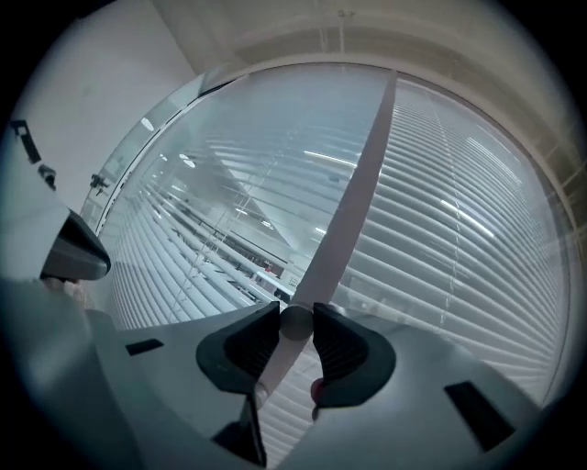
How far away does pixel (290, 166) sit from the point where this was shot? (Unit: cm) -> 21.2 cm
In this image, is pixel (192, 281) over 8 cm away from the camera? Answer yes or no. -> yes
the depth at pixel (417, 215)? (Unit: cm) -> 13.3 cm
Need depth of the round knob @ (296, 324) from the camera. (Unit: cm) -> 10.5 cm
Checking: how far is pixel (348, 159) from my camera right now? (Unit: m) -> 0.191 m
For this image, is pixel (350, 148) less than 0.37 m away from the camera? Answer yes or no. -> yes
